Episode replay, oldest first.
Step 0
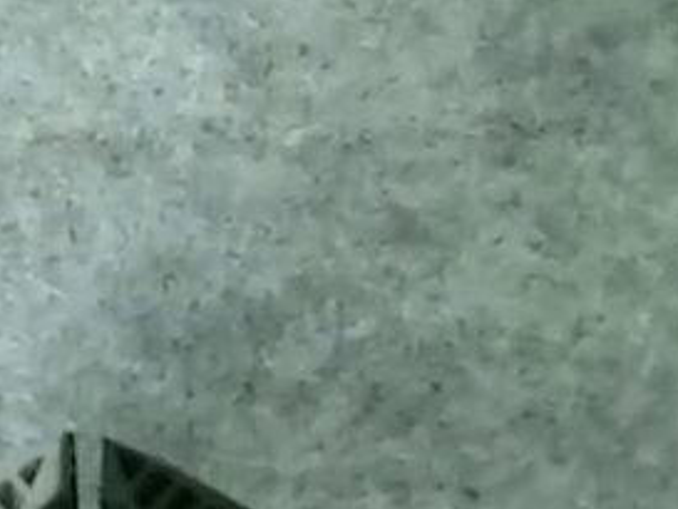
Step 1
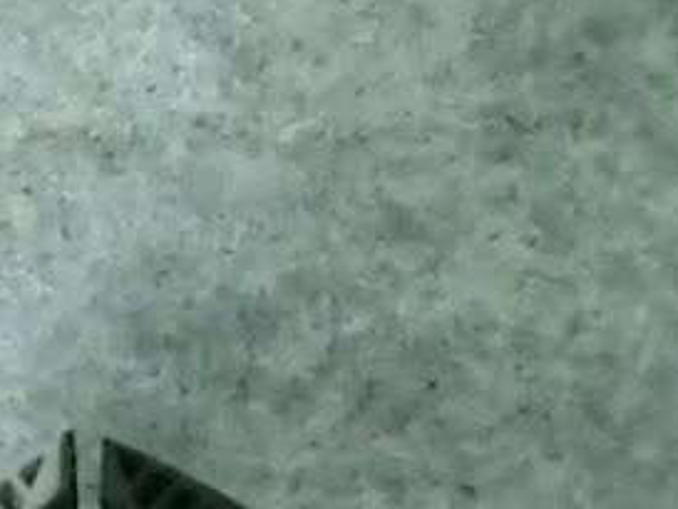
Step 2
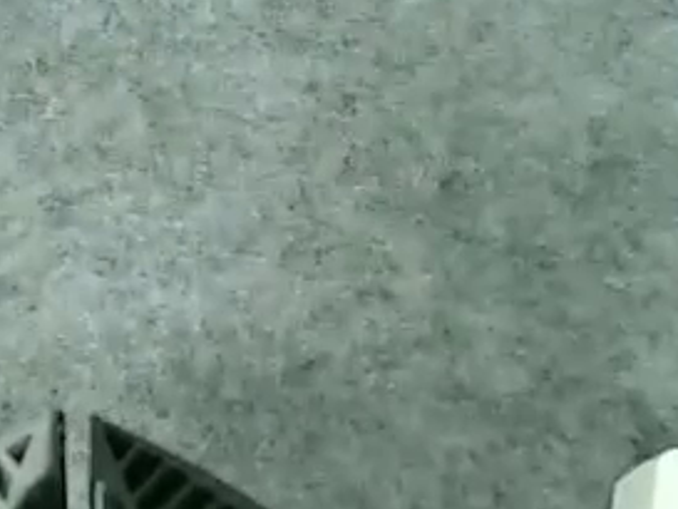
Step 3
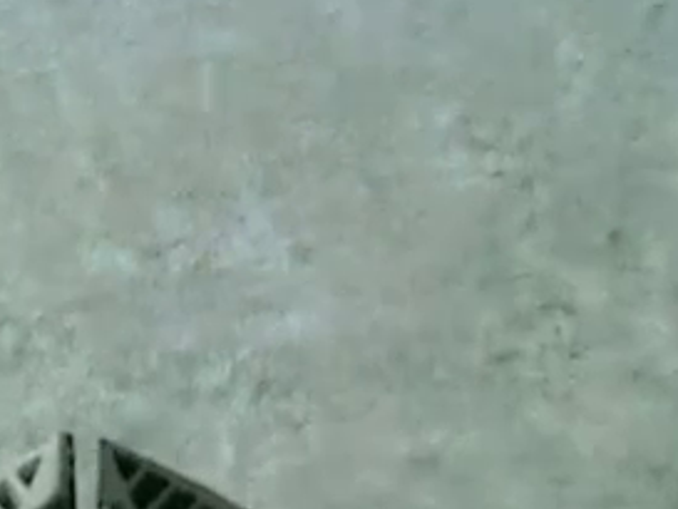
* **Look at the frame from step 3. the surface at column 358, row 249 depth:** 260mm
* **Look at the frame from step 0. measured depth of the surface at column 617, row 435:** 152mm
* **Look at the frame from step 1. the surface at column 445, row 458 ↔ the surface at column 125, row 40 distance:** 67mm
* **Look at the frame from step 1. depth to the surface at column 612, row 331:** 151mm
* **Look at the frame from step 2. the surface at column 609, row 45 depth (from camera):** 225mm
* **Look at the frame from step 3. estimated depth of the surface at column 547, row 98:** 294mm
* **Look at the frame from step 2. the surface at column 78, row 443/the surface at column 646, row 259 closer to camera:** the surface at column 78, row 443
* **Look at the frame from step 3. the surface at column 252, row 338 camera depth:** 242mm
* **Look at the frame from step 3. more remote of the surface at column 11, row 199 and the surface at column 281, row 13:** the surface at column 281, row 13
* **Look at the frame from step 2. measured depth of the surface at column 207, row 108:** 208mm
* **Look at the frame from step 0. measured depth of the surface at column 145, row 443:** 137mm
